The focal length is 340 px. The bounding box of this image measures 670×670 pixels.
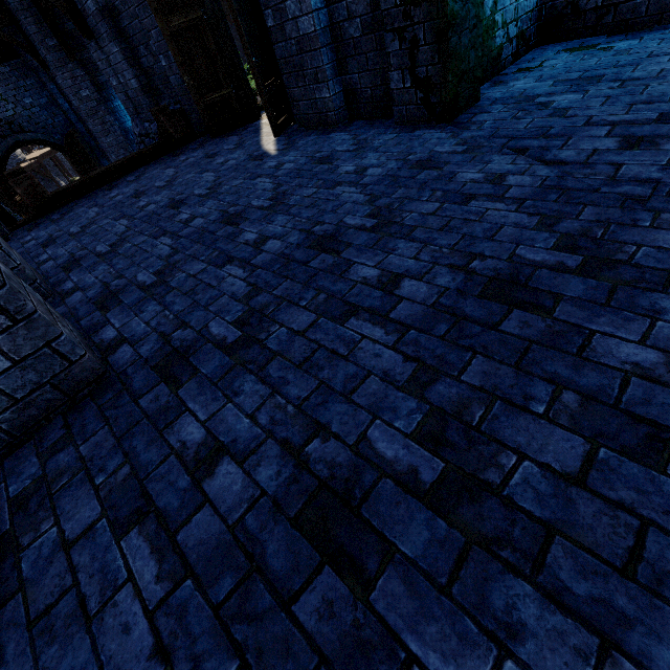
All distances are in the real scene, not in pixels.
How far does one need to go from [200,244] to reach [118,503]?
2.59 metres

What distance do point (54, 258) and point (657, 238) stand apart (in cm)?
606

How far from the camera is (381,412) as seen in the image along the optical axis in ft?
5.13

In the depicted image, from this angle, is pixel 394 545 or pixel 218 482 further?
pixel 218 482

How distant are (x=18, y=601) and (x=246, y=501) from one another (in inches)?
40.1

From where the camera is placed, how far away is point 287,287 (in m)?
2.50

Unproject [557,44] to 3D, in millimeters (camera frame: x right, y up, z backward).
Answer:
(3546, 4631, -5340)

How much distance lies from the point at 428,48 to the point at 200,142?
548 centimetres

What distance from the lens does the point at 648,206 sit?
2.08 m

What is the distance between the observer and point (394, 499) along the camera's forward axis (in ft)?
4.23

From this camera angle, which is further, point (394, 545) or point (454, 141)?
point (454, 141)

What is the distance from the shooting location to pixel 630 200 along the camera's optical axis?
2.16 m

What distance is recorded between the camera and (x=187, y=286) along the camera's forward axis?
9.56 ft

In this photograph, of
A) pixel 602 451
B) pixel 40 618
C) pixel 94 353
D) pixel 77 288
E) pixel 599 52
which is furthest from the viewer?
pixel 599 52

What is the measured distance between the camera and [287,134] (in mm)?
5793

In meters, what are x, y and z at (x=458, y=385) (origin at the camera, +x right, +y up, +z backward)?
(0.57, -0.24, -1.56)

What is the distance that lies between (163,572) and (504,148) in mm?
4011

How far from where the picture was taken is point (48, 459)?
1.91m

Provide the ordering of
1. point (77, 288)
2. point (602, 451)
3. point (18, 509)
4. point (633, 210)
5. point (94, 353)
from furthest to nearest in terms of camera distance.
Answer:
point (77, 288) → point (94, 353) → point (633, 210) → point (18, 509) → point (602, 451)

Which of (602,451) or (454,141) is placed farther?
(454,141)

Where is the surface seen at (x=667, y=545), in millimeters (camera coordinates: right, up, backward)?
(995, -632, -1003)

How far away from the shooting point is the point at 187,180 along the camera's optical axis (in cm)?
538

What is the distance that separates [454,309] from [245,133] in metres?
6.73
